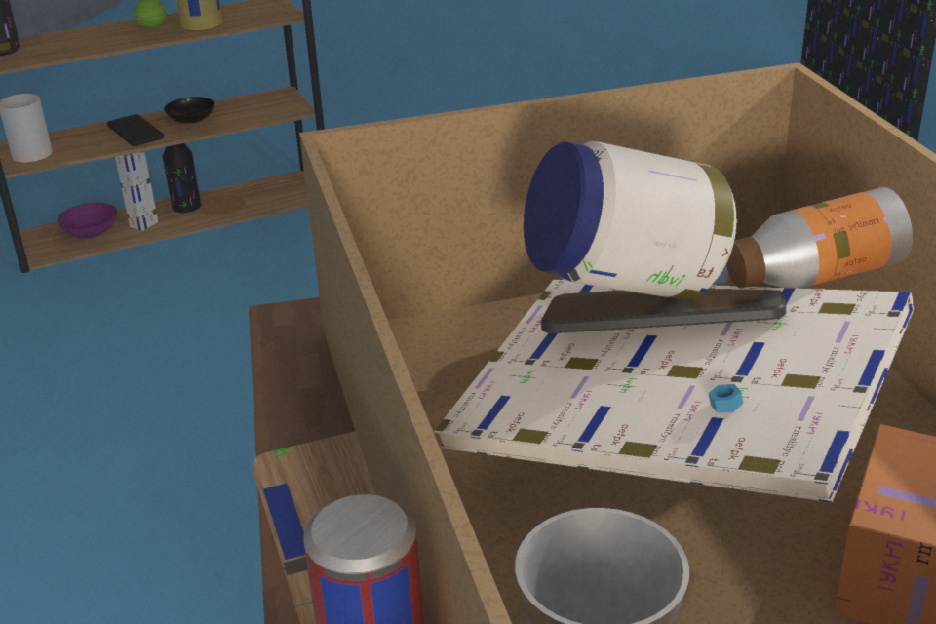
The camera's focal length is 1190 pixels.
1. What's the distance to the spot at pixel (785, 163) from the camera position? Tell me briefly.
Looks like 98.3 cm.
2. Which is closer to where the photo was taken from, the jar @ (629, 219) or the spot at pixel (534, 65)? Answer in a sentence.
It looks like the jar @ (629, 219) is nearer.
3. How far does the bottle @ (824, 242) lie from the point of view of this shot? Tell me briefly.
Roughly 73.1 cm from the viewpoint.
4. From where the camera sits, does the spot at pixel (408, 434) lie nearer than the spot at pixel (500, 190)?
Yes.
5. In terms of depth, which comes first from the camera: the spot at pixel (906, 124) or the book @ (669, 381)? Tell me briefly.
Should be the book @ (669, 381).
6. Checking: how far is the phone @ (660, 309) from my camera right now? Tell me briefly.
74.0 cm, roughly.
7. What's the distance to the spot at pixel (217, 1) from the camera position? Tell me briefly.
Maybe 231.3 cm.
8. How far away does the spot at pixel (741, 37) sit from the point where this was shot? Tell me briefly.
Roughly 337.2 cm from the viewpoint.
